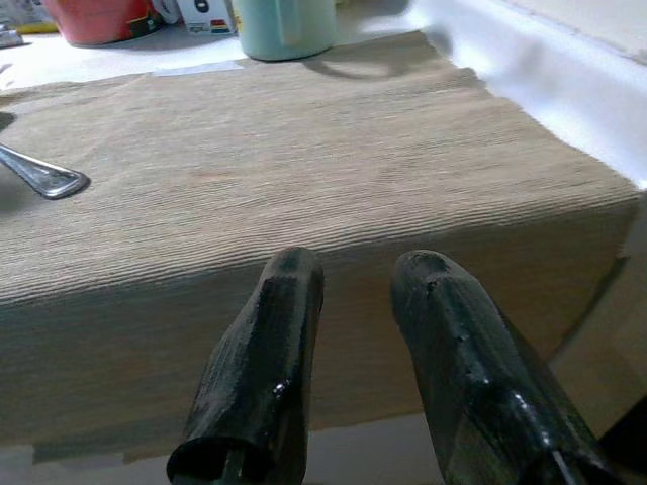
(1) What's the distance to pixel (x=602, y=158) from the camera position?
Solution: 18.1 cm
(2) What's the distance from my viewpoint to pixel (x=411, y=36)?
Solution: 32.9 cm
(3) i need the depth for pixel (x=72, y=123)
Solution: 26.3 cm
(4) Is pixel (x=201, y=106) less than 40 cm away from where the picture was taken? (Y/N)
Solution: Y
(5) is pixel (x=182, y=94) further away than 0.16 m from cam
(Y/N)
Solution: Y
